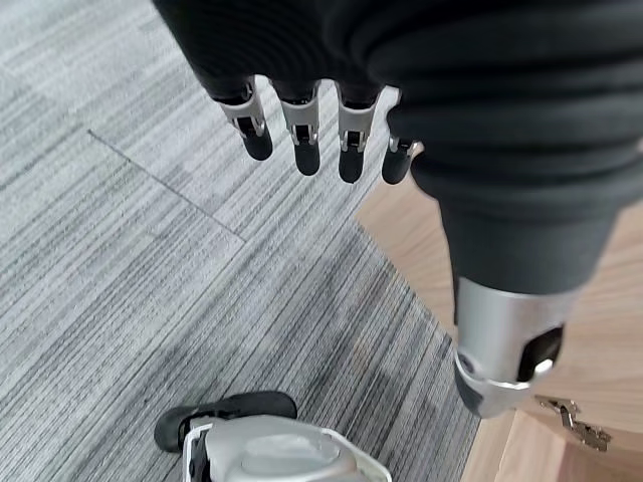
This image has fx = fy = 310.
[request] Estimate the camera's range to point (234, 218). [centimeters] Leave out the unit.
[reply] 54.6
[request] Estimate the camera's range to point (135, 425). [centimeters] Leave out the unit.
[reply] 43.6
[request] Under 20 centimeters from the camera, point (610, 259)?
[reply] Nope
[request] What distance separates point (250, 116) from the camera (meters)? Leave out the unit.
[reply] 0.150
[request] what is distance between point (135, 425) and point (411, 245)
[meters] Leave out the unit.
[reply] 0.468
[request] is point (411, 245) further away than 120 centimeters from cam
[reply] Nope
